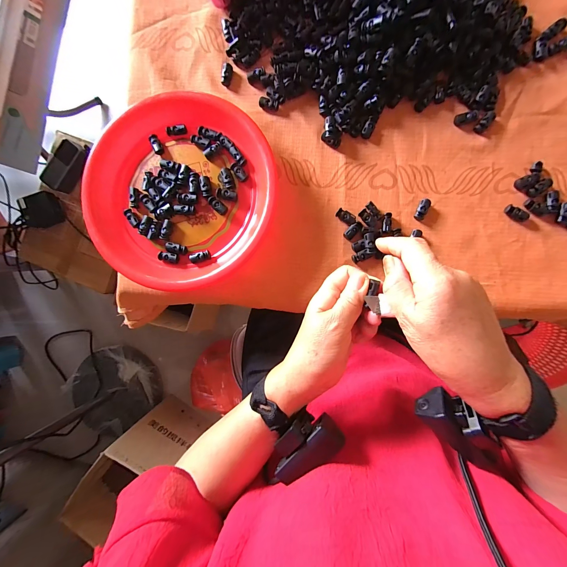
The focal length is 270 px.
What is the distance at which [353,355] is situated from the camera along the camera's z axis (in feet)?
1.26

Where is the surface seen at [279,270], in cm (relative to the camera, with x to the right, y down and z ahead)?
(-0.6, -1.9, 37.7)

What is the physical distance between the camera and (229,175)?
36.2 cm

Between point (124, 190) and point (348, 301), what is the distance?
348 mm

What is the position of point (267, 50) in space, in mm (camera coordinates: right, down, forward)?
(-23, -330, 378)

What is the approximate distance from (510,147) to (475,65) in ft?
0.37

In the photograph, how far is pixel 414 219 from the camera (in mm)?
360

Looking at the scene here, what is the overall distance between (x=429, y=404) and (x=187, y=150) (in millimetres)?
421

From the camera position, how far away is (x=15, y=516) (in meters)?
0.74

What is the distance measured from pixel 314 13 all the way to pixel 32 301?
1227mm

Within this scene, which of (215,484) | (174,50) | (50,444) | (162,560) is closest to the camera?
(162,560)

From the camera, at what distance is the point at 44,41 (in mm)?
518

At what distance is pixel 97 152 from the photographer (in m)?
0.36

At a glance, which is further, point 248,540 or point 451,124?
point 451,124

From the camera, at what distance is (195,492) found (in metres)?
0.26

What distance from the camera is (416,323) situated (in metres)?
0.21

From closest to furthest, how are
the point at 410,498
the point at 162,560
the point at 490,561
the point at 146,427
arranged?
the point at 490,561
the point at 162,560
the point at 410,498
the point at 146,427

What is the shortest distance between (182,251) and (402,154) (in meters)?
0.33

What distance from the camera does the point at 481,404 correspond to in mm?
205

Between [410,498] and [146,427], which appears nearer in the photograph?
[410,498]

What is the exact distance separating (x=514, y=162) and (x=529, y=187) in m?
0.04

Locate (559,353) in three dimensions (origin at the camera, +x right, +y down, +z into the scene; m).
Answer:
(0.608, 0.155, 0.587)

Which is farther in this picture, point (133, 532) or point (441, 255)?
point (441, 255)
